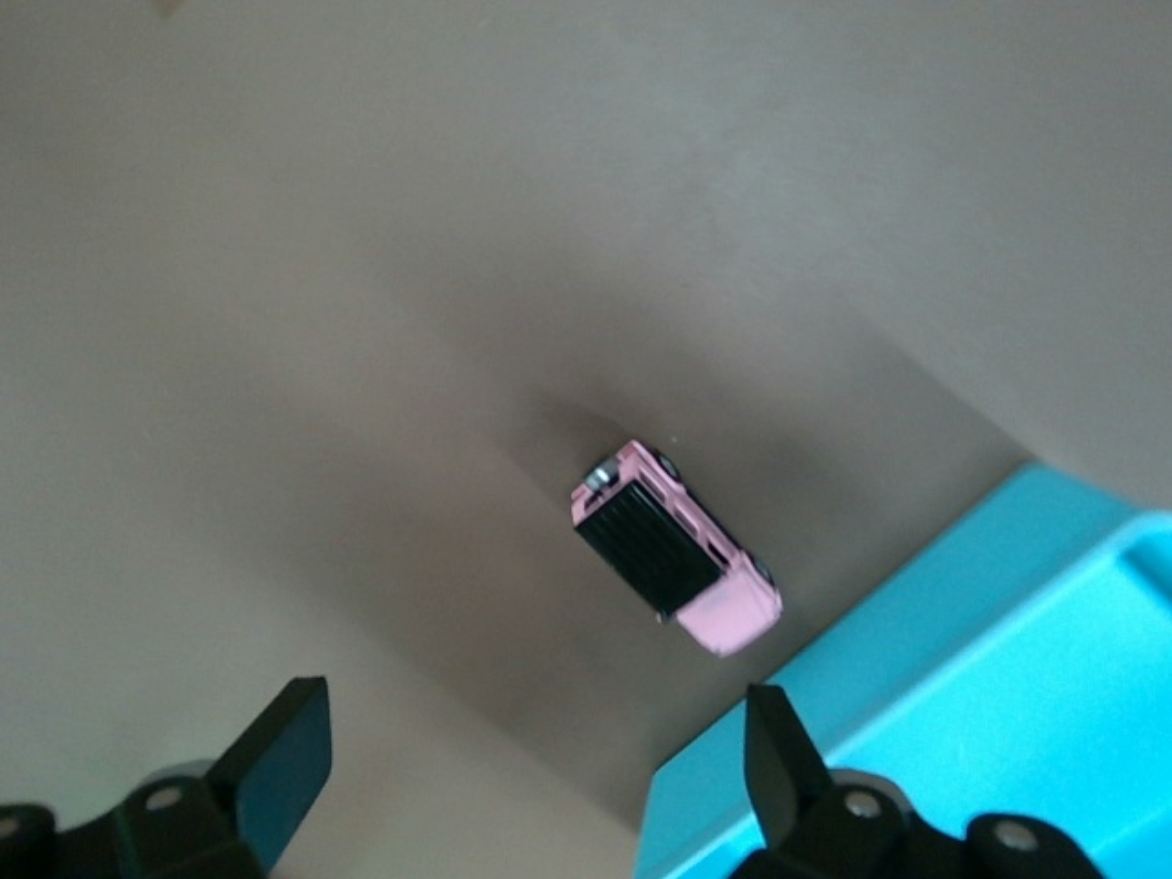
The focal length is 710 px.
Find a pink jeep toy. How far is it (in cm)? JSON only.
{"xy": [632, 508], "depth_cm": 34.3}
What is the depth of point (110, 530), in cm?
44.9
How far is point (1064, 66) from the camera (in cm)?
32.3
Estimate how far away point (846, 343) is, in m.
0.367
